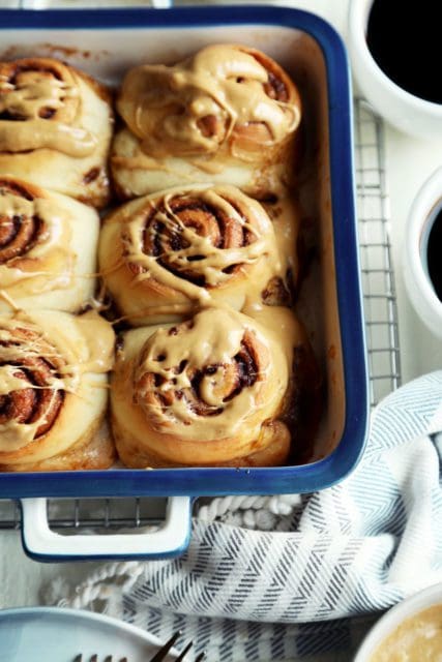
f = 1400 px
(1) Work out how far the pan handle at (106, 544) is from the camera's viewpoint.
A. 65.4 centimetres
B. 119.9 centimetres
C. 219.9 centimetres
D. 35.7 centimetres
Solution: A. 65.4 centimetres
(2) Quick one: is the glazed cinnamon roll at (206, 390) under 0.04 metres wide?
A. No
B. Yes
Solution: A. No
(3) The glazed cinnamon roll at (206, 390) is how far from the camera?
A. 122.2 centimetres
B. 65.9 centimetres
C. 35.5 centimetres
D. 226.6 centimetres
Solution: B. 65.9 centimetres
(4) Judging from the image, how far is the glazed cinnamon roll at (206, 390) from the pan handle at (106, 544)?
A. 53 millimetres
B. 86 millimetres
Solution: B. 86 millimetres
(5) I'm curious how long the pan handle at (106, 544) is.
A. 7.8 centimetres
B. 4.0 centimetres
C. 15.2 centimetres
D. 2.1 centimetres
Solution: A. 7.8 centimetres
